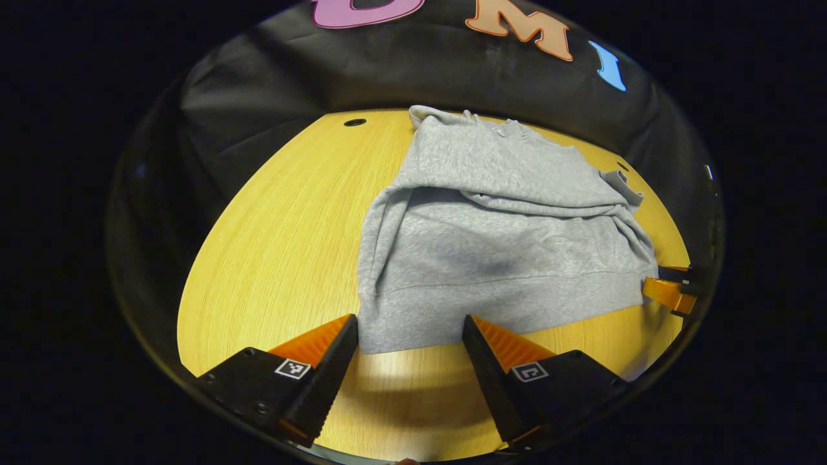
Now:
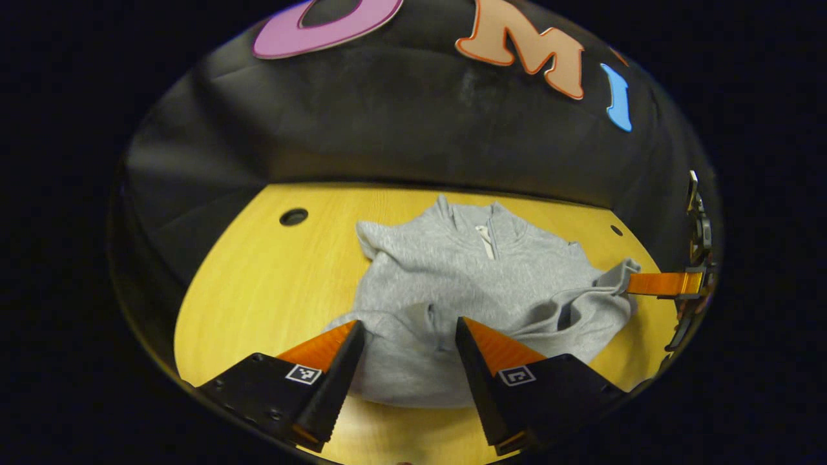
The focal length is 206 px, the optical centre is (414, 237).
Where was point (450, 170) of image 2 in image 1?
[473, 101]
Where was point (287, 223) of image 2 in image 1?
[354, 126]
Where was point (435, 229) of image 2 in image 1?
[463, 127]
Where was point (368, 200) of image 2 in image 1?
hidden
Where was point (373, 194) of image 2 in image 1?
hidden
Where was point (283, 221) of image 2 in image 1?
[350, 126]
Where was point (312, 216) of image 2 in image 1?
[373, 123]
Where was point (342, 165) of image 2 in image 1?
[392, 96]
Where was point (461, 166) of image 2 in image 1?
[481, 98]
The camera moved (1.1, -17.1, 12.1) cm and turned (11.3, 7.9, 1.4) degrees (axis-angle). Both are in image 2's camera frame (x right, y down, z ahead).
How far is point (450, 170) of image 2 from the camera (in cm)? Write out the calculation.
Match in image 1: (473, 101)
Lens distortion: too large to triangulate
Estimated depth ≈ 38.8 cm
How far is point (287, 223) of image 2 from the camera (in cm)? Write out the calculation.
Match in image 1: (354, 126)
Lens distortion: too large to triangulate
Estimated depth ≈ 29.0 cm
